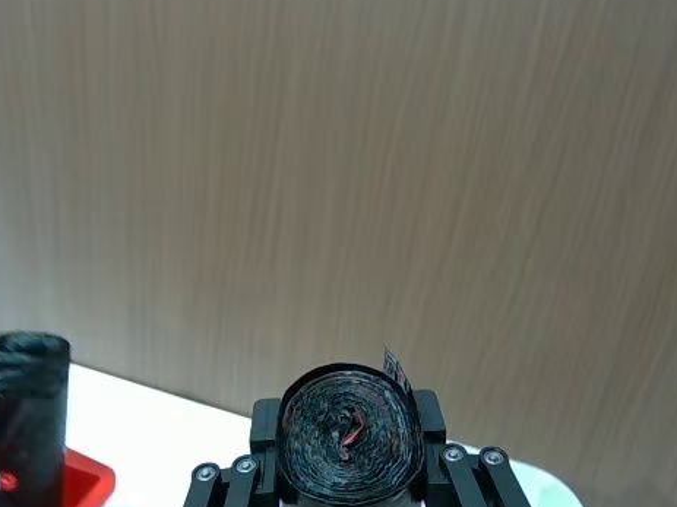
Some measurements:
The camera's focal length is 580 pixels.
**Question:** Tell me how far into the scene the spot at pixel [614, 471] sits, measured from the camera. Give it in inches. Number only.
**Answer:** 17.8

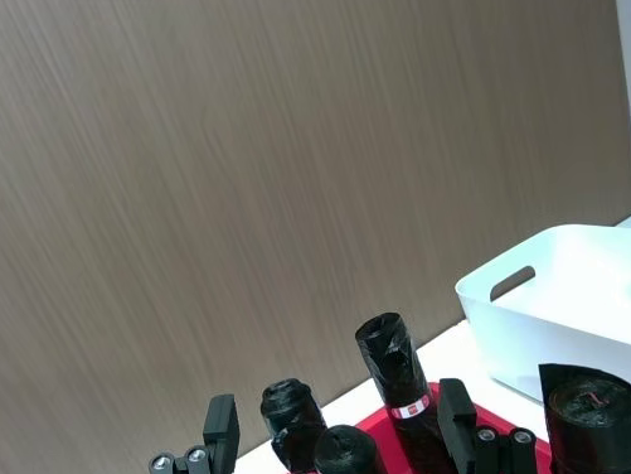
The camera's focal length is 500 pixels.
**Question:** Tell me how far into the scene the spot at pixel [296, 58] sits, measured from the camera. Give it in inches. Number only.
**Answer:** 21.6

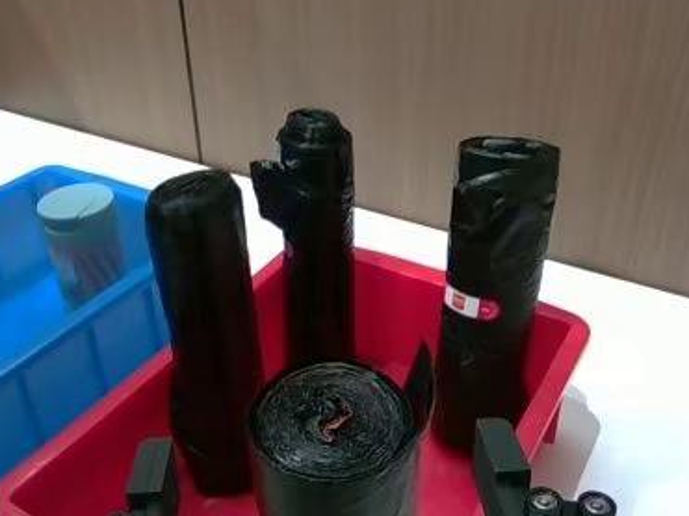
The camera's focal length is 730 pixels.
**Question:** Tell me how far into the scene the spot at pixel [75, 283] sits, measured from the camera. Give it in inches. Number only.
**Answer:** 18.6

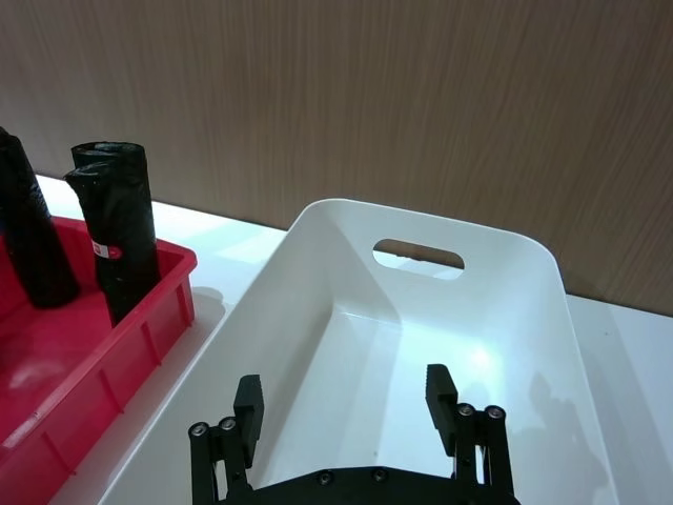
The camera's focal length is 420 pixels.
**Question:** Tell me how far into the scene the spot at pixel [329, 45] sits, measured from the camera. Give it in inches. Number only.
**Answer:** 14.9

